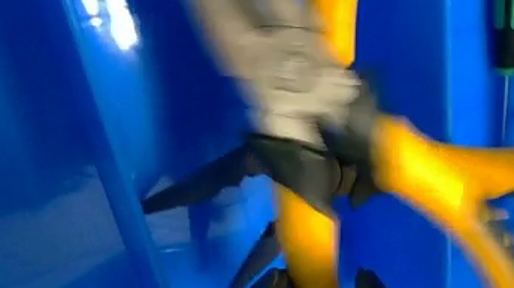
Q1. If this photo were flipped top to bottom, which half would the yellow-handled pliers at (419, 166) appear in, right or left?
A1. right

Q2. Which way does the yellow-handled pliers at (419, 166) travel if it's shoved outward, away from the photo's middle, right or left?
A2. right

